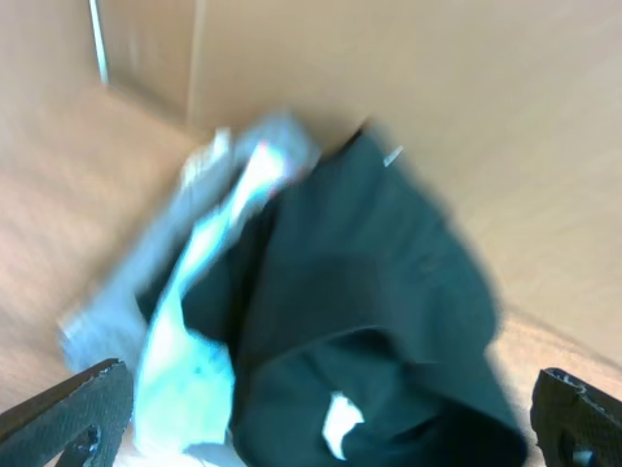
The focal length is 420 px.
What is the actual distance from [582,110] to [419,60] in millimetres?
122

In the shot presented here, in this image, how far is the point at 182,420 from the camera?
27.1 centimetres

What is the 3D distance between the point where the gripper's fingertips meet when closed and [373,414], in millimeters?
160

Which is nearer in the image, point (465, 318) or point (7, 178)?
point (465, 318)

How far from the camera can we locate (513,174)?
36.0 centimetres

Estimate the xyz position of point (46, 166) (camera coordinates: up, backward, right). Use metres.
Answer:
(0.064, -0.416, -0.254)

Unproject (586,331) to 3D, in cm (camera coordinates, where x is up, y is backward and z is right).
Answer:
(-13.0, -53.3, 36.5)

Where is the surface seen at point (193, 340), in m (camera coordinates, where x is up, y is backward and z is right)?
(-0.068, -0.272, -0.074)

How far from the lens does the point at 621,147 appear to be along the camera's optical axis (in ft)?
0.98

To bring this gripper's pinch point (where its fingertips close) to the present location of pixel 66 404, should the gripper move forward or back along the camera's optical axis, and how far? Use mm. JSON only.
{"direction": "back", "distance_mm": 20}

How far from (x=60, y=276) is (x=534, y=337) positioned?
0.55 meters

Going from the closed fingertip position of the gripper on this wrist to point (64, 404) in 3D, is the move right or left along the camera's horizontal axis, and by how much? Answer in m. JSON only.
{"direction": "left", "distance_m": 0.047}

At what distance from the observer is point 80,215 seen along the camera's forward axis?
1.340 feet

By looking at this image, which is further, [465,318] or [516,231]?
[516,231]

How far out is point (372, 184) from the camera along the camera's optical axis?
0.25 metres

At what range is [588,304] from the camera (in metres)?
0.48

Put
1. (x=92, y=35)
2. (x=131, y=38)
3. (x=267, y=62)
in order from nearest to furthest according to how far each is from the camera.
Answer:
(x=267, y=62) < (x=131, y=38) < (x=92, y=35)

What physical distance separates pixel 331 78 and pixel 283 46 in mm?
47

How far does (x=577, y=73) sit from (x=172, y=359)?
1.059 ft

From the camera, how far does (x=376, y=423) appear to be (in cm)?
24.2

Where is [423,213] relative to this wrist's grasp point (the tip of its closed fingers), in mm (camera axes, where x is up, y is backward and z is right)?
(46, -162, 65)

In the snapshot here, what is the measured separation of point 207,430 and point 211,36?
314 millimetres

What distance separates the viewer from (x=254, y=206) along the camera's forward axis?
0.909 feet

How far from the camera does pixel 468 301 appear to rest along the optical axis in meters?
0.25

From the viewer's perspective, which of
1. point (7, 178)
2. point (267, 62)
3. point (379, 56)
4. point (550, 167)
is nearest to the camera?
point (379, 56)

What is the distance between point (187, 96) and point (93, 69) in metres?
0.12

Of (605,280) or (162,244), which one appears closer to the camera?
(162,244)
